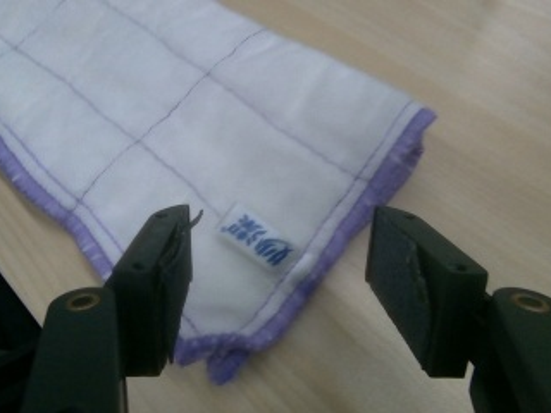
The distance from the camera to the spot at (x=402, y=314) comes out to 8.4 centimetres.
The distance from the camera to the spot at (x=346, y=217) comes out to 14.8 centimetres.
The distance from the camera to the spot at (x=415, y=104) comes out to 15.8 centimetres.
